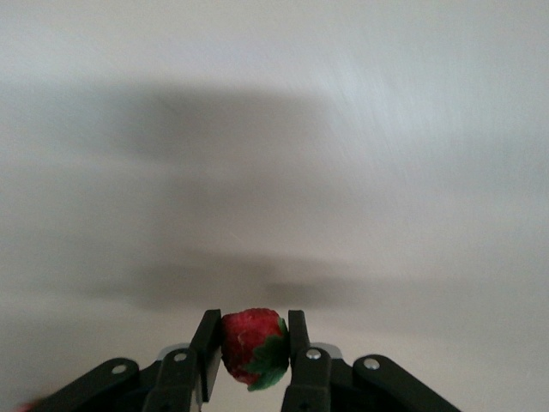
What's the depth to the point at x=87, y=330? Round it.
20 centimetres.
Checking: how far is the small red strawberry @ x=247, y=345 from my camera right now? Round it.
14 centimetres.
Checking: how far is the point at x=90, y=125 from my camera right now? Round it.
17 centimetres.
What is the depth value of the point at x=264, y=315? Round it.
15 centimetres.
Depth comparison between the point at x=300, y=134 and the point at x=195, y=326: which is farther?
The point at x=195, y=326.
